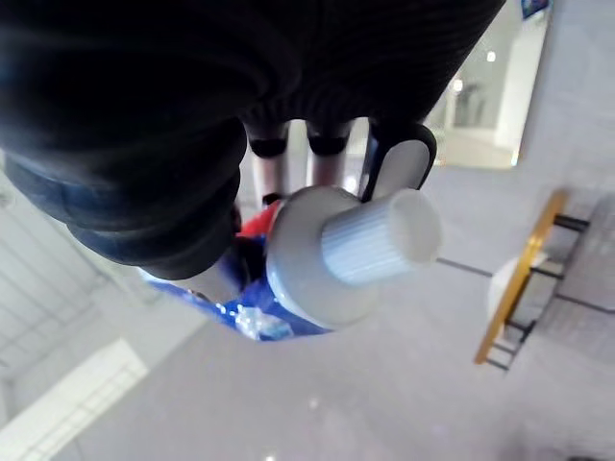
Q1. How far is the surface at column 233, row 220 from me, looking through this camera? Round it.
A1. 9 cm

Q2. What's the depth of the surface at column 21, row 19 in this frame? Round it.
A2. 3 cm

Q3. Camera distance of the surface at column 552, row 262? Round it.
A3. 38 cm

Q4. The surface at column 551, row 111 or the surface at column 368, row 102: which one is nearer the camera?
A4. the surface at column 368, row 102

Q5. depth from camera for the surface at column 507, row 32
Round it.
A5. 32 cm

Q6. I want to know how far the surface at column 561, row 336 is from the camera. Round it.
A6. 50 cm

Q7. How much distance lies between the surface at column 551, row 111 and the surface at column 507, row 32, point to point? Round it.
A7. 10 cm

